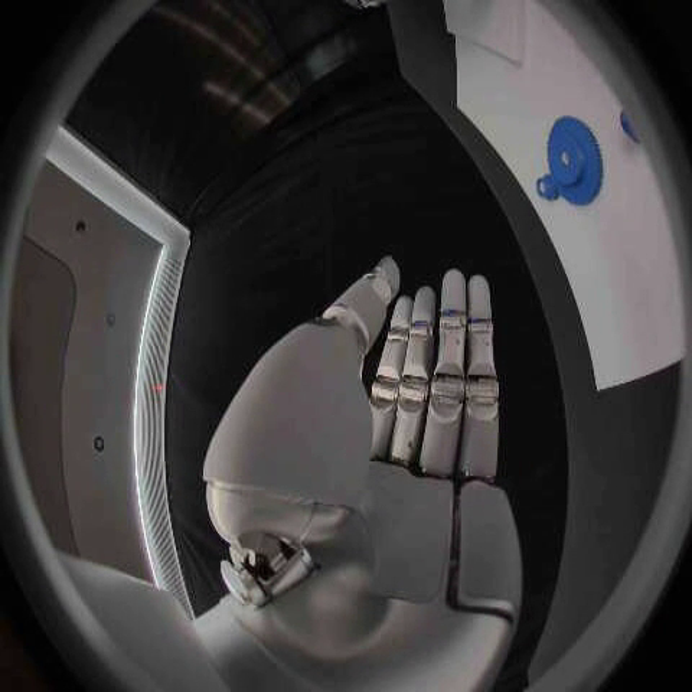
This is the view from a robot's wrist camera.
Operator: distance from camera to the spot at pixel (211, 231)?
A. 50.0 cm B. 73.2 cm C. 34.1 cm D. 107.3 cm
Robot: D.
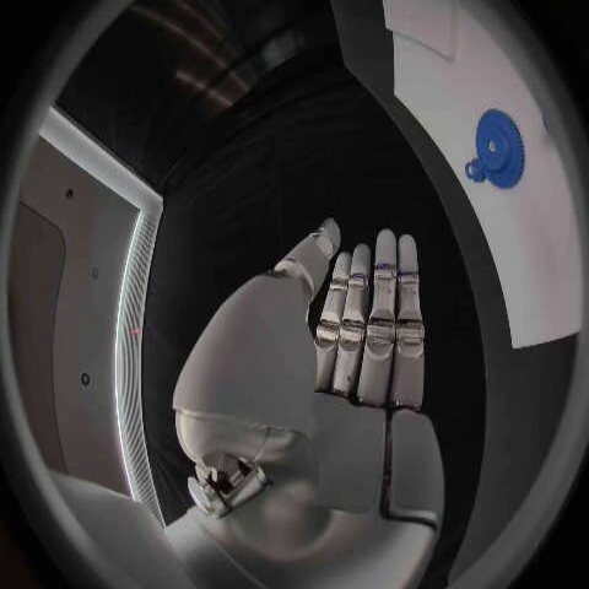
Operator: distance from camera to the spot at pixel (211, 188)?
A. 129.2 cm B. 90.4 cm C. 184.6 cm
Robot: B.
